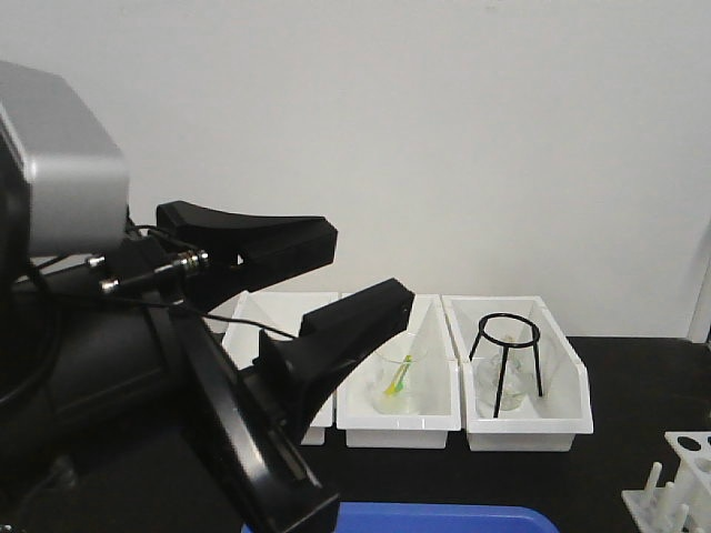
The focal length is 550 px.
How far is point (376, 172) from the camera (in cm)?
84.4
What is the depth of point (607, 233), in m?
0.884
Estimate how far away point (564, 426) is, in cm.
67.7
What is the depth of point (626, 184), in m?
0.849
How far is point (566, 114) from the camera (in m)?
0.810
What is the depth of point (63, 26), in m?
0.767
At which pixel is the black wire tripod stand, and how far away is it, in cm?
(480, 325), 85.8 cm
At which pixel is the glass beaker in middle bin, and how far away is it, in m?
(399, 396), 0.805 m
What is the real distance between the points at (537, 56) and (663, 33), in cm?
17.0
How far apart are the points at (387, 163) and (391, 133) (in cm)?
4.6
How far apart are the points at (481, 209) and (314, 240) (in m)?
0.662
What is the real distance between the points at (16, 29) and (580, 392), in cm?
90.6
